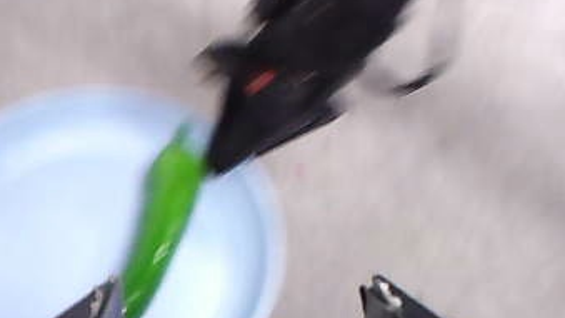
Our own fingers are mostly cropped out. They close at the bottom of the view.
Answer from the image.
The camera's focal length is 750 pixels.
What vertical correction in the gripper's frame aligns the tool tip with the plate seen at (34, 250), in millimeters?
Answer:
160 millimetres down
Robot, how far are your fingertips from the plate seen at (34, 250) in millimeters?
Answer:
385 millimetres
